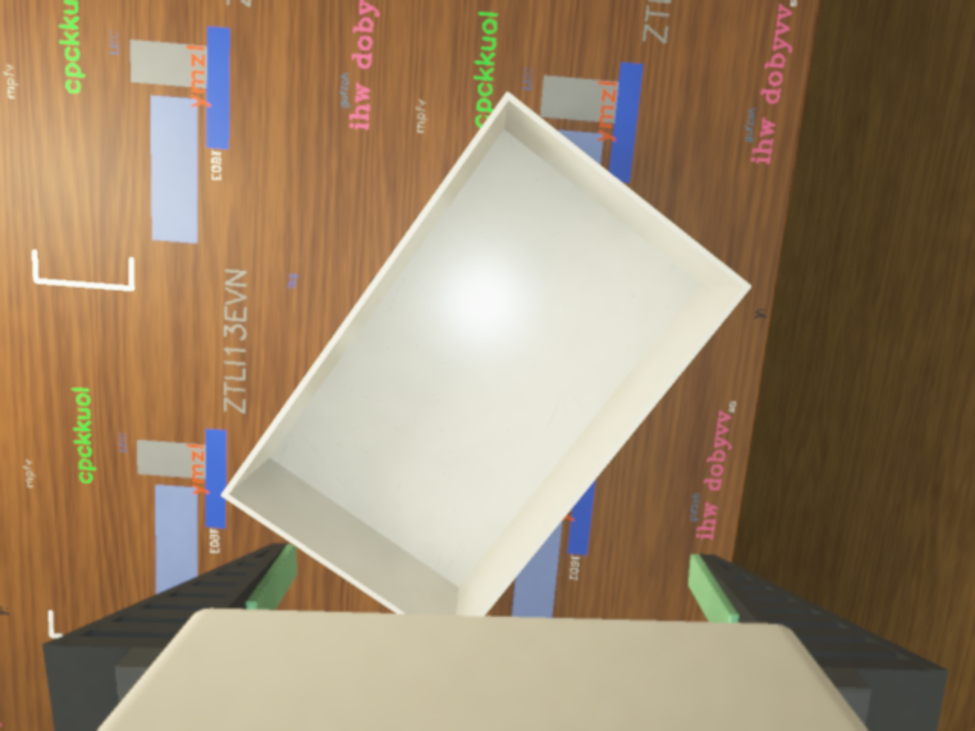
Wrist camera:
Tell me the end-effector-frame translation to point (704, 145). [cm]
right by 14.4 centimeters, up by 15.3 centimeters and forward by 28.9 centimeters
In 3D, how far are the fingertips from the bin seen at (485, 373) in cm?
27.8 centimeters
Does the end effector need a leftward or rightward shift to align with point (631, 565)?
right
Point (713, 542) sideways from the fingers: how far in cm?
right by 16.8 centimeters
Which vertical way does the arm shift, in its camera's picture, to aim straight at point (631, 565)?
down
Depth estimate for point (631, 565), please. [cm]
46.1 centimeters
